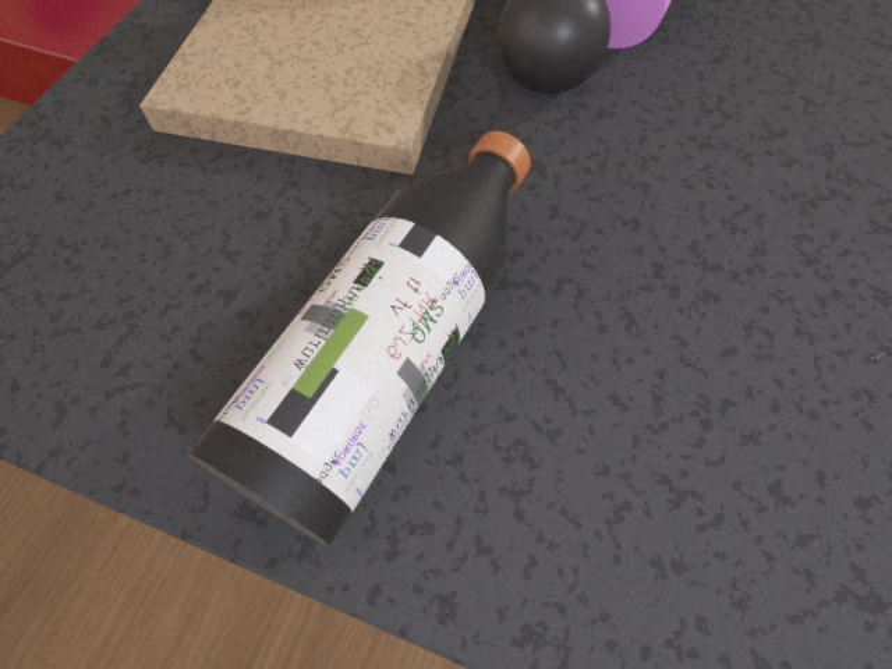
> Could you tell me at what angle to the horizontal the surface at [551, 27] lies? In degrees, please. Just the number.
50
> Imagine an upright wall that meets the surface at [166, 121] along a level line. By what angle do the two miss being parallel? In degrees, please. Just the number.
0
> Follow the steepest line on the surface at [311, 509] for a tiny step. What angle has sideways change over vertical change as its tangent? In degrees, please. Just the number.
37
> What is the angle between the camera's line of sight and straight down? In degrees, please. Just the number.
29
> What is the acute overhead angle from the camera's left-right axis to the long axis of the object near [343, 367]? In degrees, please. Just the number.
60
